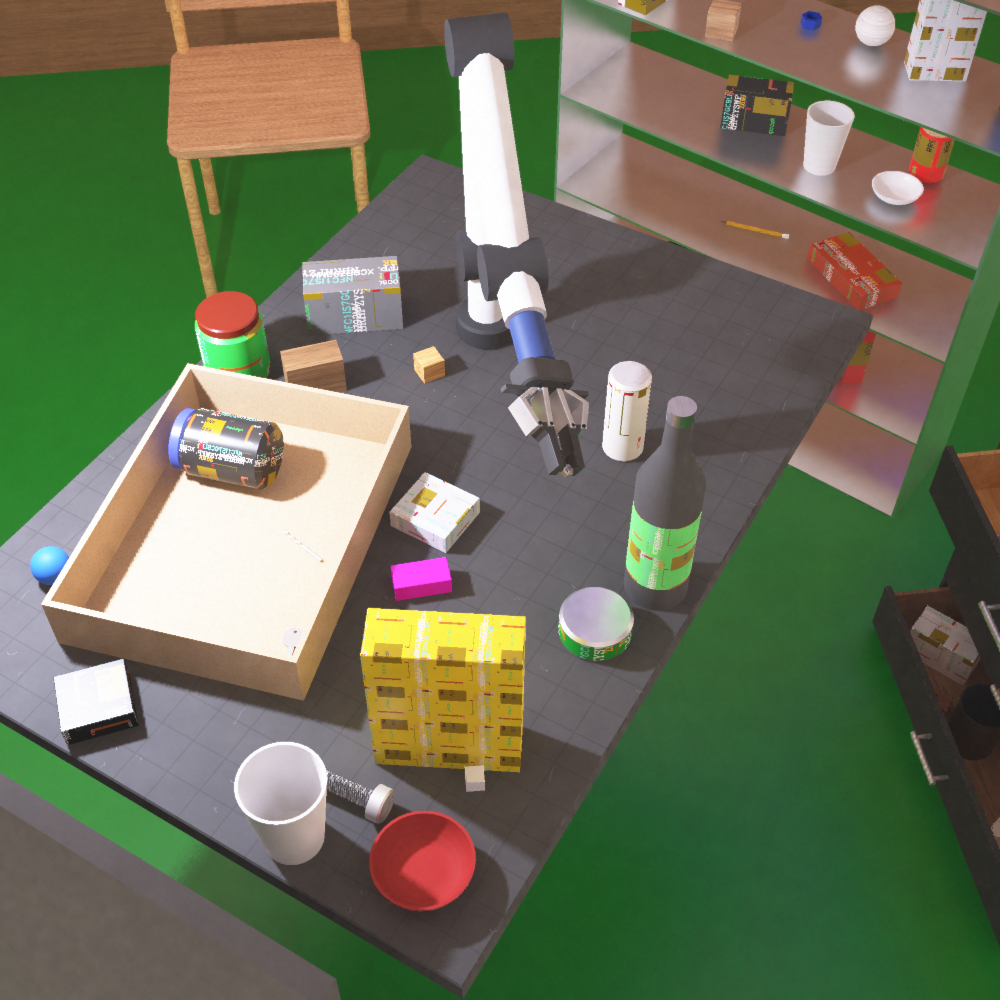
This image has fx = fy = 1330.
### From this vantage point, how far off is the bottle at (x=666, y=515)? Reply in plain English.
Close to 1.4 meters.

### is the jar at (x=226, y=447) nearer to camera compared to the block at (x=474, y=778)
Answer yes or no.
no

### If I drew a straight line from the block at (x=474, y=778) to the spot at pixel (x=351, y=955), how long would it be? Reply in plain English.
Roughly 0.9 meters in a straight line.

